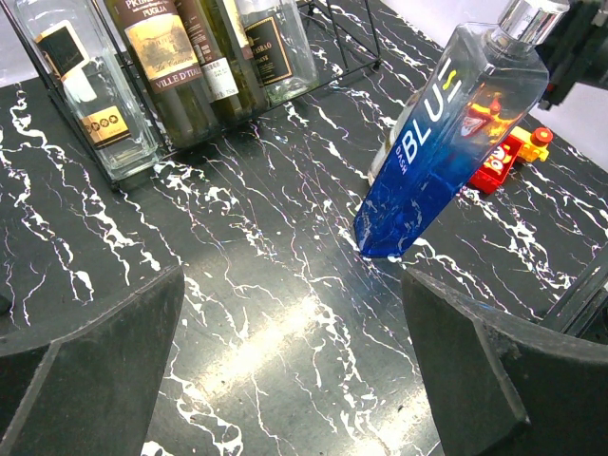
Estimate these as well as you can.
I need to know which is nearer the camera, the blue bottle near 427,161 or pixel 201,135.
Of pixel 201,135 and the blue bottle near 427,161, the one nearer the lens is the blue bottle near 427,161.
